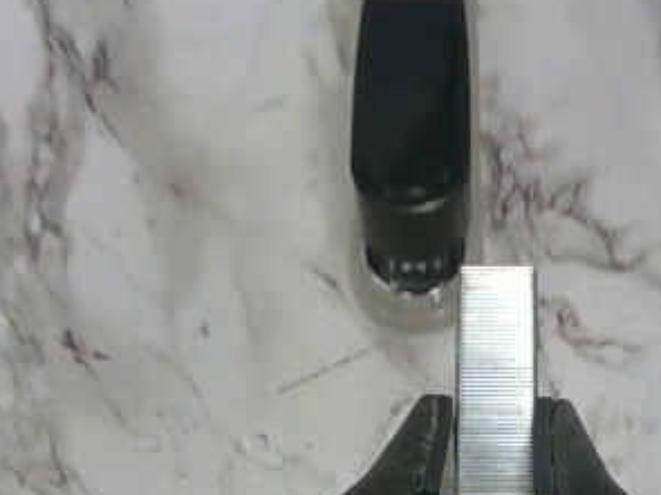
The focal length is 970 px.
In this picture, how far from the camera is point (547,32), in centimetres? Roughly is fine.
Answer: Approx. 30cm.
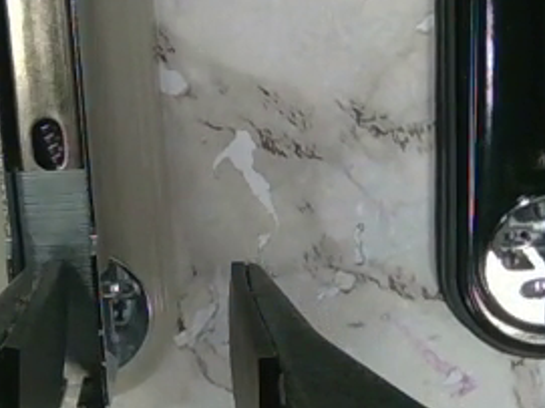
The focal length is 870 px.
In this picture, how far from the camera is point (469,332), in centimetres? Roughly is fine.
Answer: Approx. 19cm.
